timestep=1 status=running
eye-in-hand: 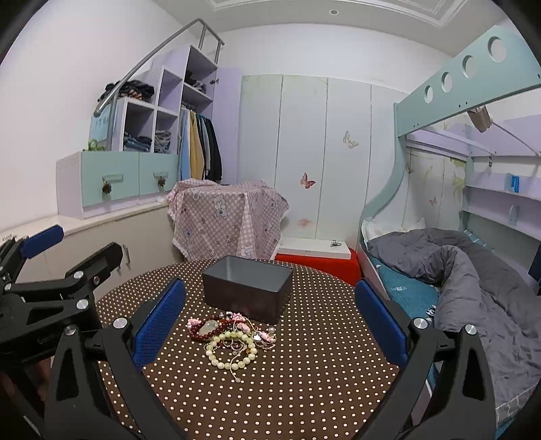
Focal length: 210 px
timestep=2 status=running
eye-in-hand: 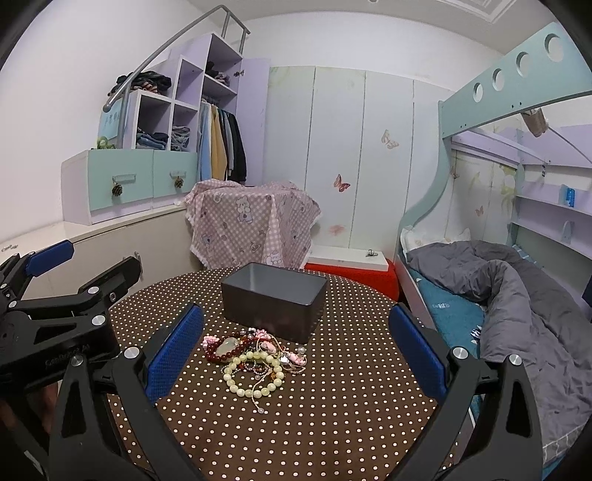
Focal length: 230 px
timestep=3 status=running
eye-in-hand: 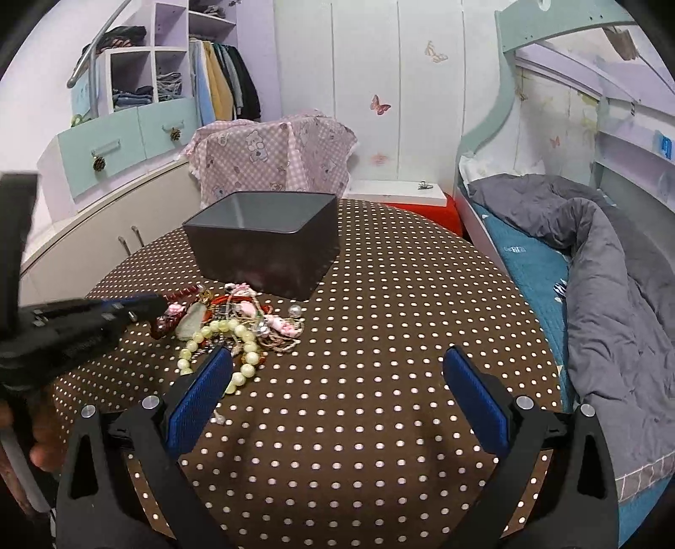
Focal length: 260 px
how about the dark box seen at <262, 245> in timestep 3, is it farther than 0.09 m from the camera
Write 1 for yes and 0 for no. 1
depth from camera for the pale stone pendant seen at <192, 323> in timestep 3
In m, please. 0.20 m.
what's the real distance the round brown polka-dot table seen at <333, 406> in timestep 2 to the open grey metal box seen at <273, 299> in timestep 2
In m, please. 0.15 m.
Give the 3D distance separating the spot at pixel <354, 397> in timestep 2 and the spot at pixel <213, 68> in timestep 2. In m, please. 2.14 m.
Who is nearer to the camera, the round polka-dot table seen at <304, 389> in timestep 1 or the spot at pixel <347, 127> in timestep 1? The round polka-dot table seen at <304, 389> in timestep 1.
